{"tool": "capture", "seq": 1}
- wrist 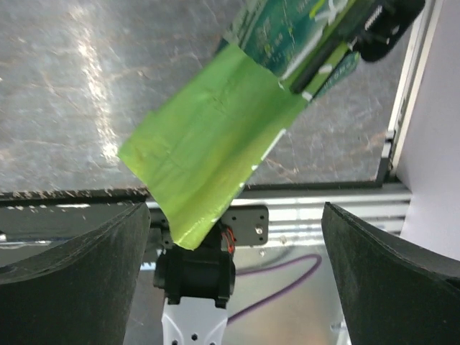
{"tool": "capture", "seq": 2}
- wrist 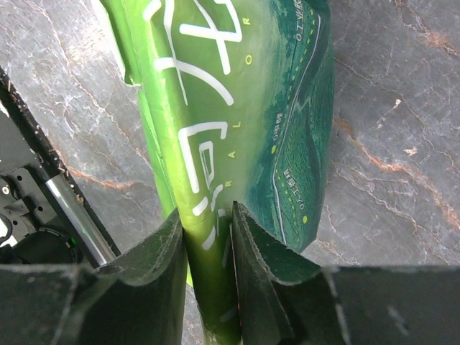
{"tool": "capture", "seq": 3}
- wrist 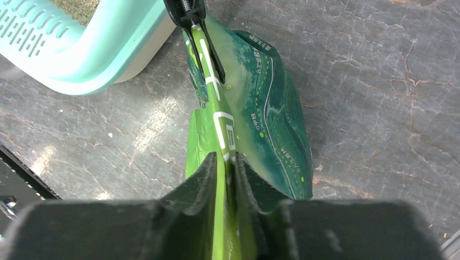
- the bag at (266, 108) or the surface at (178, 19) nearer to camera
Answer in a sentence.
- The surface at (178, 19) is closer.
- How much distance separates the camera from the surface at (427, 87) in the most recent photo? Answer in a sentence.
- The surface at (427, 87) in the most recent photo sits about 29.7 cm away.
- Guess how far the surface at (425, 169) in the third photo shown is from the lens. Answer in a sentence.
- The camera is 30.5 cm from the surface at (425, 169) in the third photo shown.
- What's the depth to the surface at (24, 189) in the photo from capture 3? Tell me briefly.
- Approximately 41.1 cm.
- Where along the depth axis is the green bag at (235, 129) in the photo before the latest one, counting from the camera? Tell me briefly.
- Roughly 13.3 cm from the viewpoint.
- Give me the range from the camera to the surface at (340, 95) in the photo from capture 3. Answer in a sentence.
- Its depth is about 31.5 cm.
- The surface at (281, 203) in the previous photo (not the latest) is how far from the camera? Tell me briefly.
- Roughly 18.2 cm from the viewpoint.
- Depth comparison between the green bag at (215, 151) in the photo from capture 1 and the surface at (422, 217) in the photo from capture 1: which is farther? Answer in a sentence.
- The farther one is the surface at (422, 217) in the photo from capture 1.
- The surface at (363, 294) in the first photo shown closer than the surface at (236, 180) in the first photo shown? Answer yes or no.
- Yes
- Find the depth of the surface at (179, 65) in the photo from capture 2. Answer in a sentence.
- The camera is 10.2 cm from the surface at (179, 65) in the photo from capture 2.
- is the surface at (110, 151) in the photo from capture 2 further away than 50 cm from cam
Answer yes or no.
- No
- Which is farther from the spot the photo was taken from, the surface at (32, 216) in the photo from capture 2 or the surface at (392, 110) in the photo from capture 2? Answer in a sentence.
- I'd go with the surface at (32, 216) in the photo from capture 2.
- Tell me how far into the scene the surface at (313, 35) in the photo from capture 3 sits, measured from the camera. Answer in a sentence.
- Its depth is about 31.5 cm.
